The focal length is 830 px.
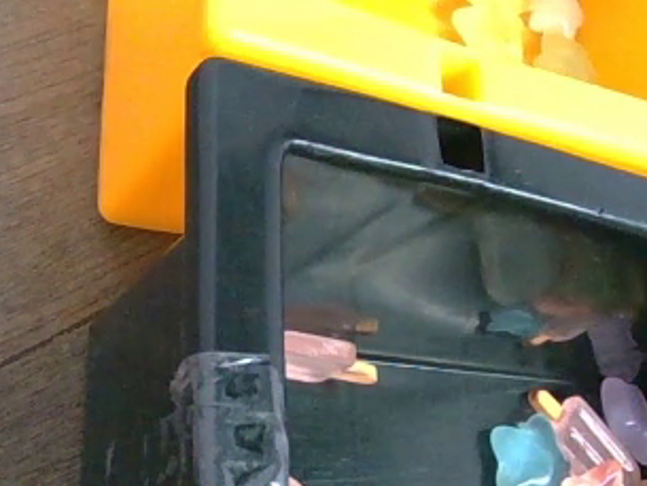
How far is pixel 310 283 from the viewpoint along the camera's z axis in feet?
0.450

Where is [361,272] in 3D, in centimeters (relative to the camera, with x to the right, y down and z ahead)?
(0.6, 0.5, 13.4)

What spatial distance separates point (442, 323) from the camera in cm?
16.3

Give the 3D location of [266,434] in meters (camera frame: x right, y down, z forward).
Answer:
(-0.006, 0.019, 0.081)

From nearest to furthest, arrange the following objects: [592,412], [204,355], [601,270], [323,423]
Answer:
[204,355] < [601,270] < [323,423] < [592,412]

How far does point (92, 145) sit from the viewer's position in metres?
0.169

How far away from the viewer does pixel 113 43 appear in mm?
165

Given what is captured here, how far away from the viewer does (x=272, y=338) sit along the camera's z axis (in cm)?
8.6

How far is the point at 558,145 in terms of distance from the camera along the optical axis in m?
0.119

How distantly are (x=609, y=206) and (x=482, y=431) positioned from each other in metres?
0.081

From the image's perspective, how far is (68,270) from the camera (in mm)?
157

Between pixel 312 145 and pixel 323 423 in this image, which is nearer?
pixel 312 145

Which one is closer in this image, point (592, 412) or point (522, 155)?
point (522, 155)

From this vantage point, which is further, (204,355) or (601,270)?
(601,270)

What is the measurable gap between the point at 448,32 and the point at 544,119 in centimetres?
11.9

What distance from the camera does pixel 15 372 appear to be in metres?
0.145

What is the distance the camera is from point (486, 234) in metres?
0.123

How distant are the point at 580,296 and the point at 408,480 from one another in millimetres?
53

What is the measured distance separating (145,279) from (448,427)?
9.1 centimetres

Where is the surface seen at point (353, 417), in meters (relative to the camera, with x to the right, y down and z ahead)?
(0.006, 0.036, 0.171)

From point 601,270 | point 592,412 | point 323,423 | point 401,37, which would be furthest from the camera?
point 592,412

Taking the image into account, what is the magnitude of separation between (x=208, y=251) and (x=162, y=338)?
2.3 cm

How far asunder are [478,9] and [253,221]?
160mm
